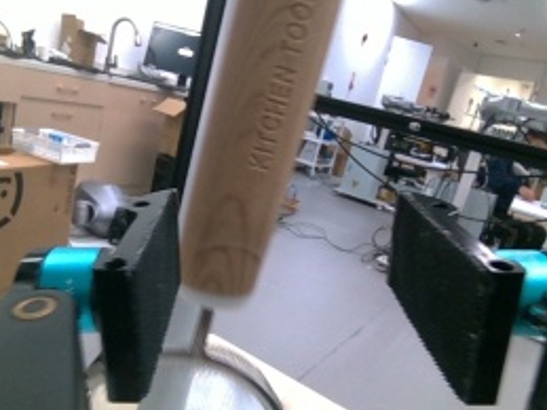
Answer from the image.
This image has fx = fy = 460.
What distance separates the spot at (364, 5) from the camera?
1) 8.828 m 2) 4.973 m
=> 2
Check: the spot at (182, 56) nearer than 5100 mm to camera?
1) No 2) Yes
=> 2
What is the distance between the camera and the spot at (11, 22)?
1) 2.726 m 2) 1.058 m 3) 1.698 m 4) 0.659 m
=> 1
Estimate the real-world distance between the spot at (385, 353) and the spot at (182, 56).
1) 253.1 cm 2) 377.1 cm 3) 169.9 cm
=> 1
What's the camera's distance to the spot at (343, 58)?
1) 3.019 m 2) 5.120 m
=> 2
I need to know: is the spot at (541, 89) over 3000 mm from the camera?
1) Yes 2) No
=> 1
